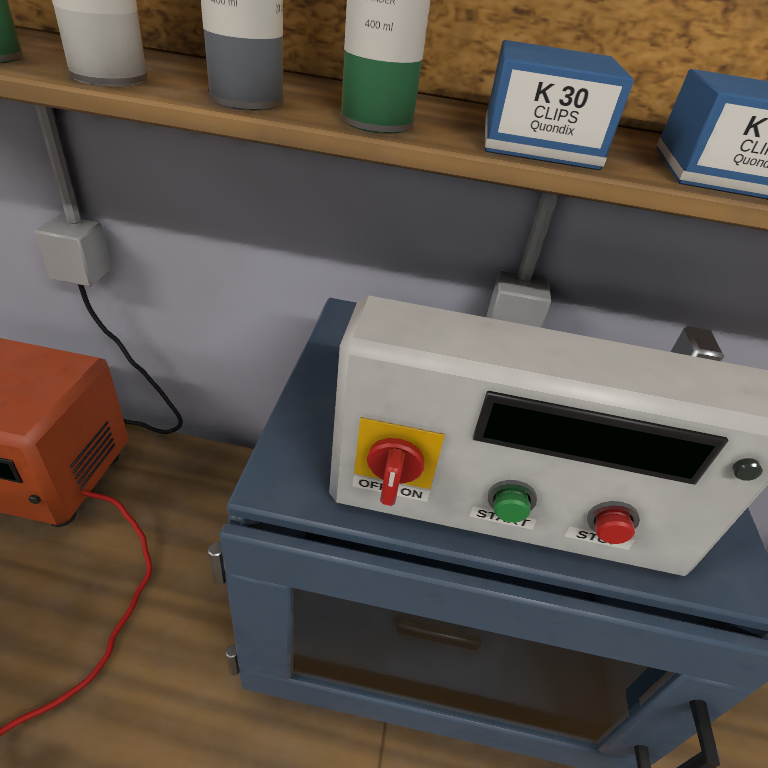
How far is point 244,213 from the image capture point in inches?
30.39

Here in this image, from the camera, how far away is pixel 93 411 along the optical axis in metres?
0.85

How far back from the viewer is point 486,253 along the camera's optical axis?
2.454 feet

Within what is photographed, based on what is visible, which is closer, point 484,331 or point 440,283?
point 484,331

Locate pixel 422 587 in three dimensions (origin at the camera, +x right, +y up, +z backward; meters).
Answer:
(0.031, -0.163, -0.439)

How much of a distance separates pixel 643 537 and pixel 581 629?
0.09m

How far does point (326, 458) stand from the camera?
1.625 ft

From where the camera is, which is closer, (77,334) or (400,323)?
(400,323)

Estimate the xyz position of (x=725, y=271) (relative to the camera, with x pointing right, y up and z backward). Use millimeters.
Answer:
(442, 146, -708)

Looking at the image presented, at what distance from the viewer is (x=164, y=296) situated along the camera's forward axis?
0.89 metres

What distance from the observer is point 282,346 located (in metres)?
0.91

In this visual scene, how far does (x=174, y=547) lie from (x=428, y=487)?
0.61 m

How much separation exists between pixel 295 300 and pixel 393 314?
501 millimetres

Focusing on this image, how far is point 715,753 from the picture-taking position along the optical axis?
17.66 inches

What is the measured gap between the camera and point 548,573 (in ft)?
1.42

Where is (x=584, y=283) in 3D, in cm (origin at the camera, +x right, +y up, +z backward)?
(27.6, 13.8, -75.1)

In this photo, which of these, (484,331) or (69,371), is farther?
(69,371)

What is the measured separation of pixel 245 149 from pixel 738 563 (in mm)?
710

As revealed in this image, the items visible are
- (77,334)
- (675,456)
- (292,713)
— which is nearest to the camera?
(675,456)

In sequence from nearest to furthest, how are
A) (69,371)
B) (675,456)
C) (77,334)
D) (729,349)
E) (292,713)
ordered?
(675,456)
(292,713)
(729,349)
(69,371)
(77,334)

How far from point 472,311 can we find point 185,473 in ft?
1.91

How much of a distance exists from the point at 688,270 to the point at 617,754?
0.58 meters

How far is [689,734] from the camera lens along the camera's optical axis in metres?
0.52
